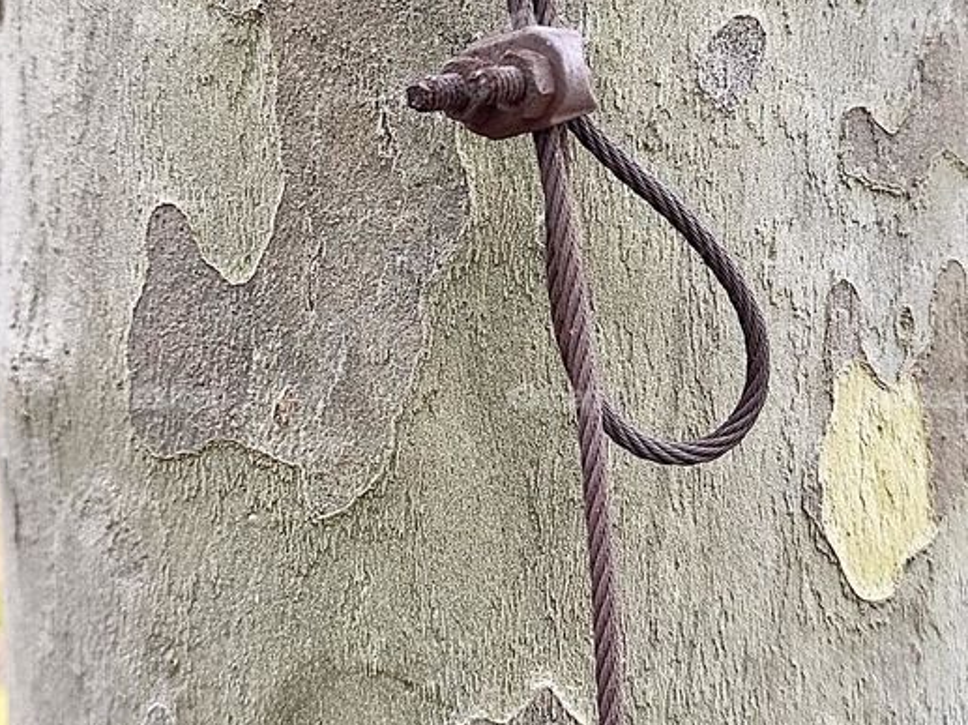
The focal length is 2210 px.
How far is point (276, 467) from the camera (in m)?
0.53
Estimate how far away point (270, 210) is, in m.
0.52
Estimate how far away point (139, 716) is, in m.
0.55
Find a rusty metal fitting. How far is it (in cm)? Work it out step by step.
Location: (510, 83)
Endpoints: (407, 102), (586, 68)
Span in pixels = √((586 - 407)² + (102 - 68)²) = 182 px
Physical span ≈ 4.0 cm
Depth = focal length × physical span / span in pixels = 2210 × 4.0 / 182 = 48.6 cm
